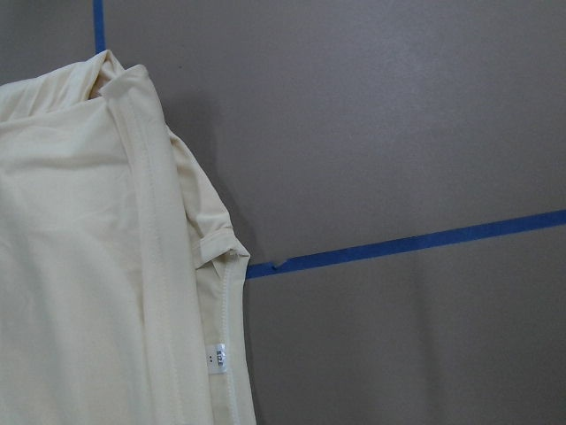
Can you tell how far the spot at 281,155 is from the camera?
321 millimeters.
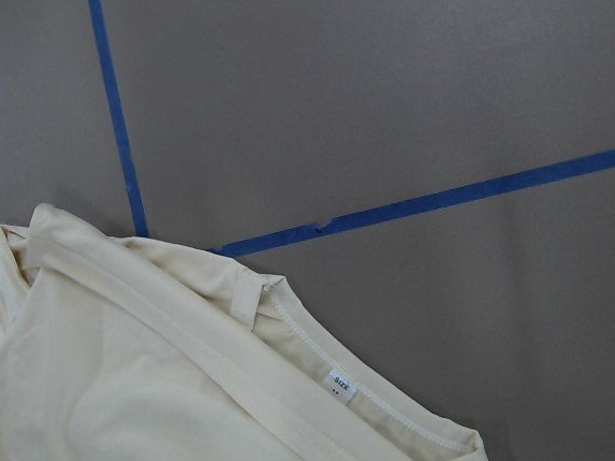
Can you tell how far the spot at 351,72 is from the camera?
316 millimeters.
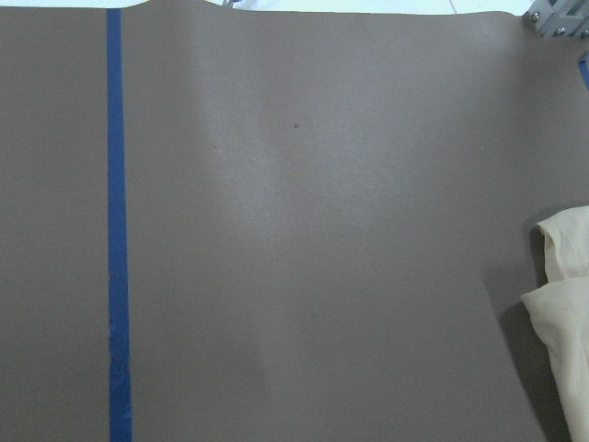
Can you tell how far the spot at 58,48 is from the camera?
294 millimeters.
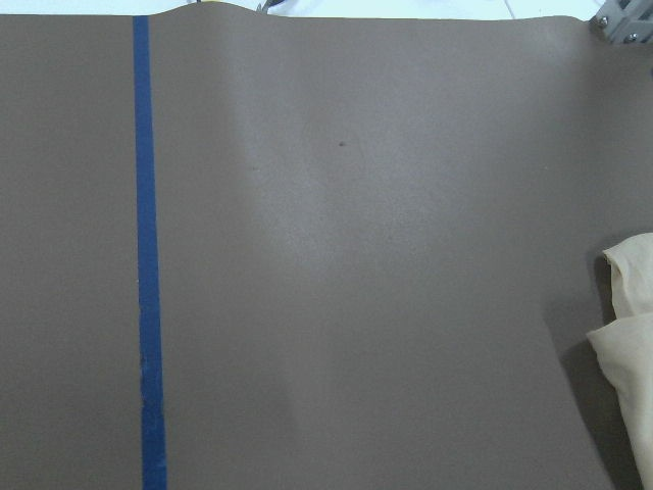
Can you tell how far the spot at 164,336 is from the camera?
236 millimeters.
